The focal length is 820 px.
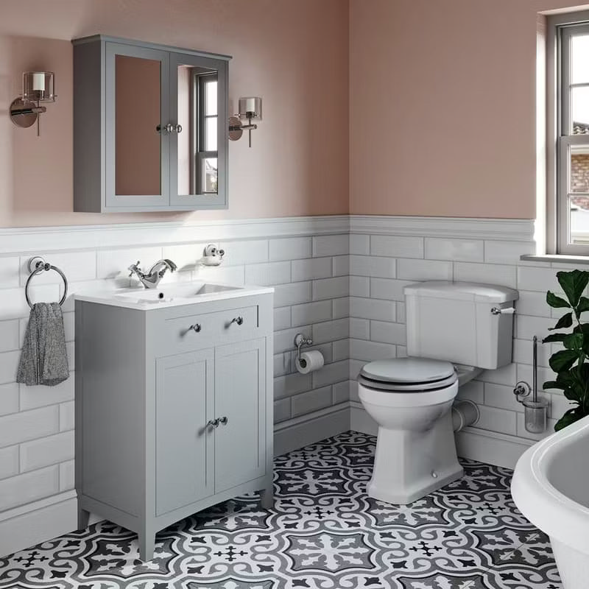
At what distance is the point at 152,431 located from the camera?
3055mm

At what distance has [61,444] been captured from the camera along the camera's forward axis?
10.9 feet

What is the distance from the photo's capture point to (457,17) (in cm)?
415

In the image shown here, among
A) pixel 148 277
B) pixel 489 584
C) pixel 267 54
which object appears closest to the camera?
pixel 489 584

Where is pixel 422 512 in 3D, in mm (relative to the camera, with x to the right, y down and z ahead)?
(557, 943, 3561)

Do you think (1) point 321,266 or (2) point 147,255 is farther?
(1) point 321,266

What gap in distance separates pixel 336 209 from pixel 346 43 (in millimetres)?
922

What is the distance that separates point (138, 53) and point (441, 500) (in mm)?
2319

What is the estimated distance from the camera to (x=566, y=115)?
13.1 ft

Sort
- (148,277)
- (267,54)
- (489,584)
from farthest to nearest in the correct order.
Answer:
(267,54) → (148,277) → (489,584)

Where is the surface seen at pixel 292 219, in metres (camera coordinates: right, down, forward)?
(-0.01, -0.39, 4.28)

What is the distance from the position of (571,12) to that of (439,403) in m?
1.95

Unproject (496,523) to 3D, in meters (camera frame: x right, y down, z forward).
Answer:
(0.84, 0.96, 3.42)

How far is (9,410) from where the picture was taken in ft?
10.2

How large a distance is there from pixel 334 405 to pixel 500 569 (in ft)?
5.73

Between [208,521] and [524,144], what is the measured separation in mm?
2296

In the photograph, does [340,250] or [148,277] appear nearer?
[148,277]

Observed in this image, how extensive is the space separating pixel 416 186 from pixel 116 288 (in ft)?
5.82

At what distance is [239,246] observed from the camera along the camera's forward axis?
13.1ft

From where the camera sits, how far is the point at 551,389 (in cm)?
387

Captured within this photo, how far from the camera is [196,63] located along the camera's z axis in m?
3.50

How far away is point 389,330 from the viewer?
4531 mm
